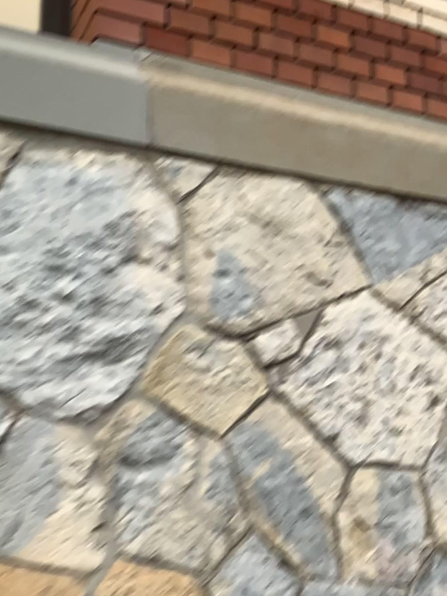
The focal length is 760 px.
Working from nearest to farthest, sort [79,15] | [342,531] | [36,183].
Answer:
[36,183] < [342,531] < [79,15]

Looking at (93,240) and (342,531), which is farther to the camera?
(342,531)

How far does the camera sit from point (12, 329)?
5.12 feet

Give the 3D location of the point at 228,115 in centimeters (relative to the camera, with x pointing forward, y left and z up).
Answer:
(193, -1, 45)

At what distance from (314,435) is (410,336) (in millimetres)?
412

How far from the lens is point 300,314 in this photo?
1.88 meters

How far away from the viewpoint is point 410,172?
2152 millimetres

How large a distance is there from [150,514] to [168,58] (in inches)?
46.1

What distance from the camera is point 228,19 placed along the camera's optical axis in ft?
6.93

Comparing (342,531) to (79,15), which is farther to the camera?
(79,15)

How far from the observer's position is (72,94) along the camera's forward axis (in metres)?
1.73

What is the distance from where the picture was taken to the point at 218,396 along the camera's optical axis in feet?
5.71

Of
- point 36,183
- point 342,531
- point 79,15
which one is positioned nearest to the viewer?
point 36,183

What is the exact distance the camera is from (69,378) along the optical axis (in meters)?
1.59

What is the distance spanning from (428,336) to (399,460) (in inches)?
13.9

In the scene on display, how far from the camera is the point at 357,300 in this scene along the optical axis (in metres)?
1.98

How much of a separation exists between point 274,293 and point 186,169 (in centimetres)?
37

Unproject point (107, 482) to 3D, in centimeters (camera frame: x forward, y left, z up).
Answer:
(158, 24, -39)

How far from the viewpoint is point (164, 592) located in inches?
62.2

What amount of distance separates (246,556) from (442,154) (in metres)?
1.27

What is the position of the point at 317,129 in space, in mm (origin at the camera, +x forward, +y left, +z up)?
(2035, -249, 443)

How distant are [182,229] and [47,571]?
808 mm
